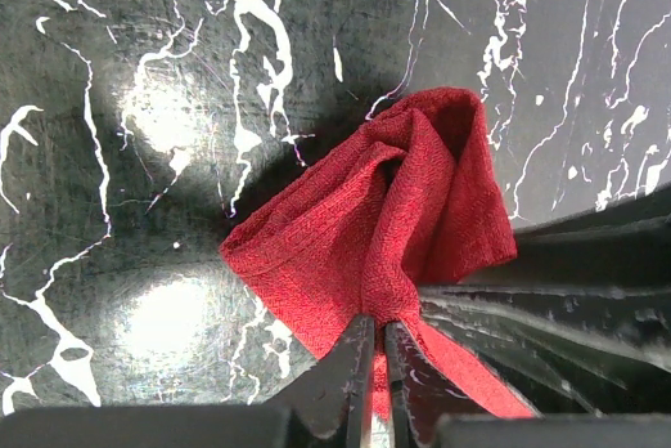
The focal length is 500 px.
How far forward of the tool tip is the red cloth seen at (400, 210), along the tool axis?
1.0 in.
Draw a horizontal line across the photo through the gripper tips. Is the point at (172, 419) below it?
Yes.
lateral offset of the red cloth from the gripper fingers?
Right: 0.2 in.
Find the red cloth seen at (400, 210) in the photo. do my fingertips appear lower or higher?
Lower.
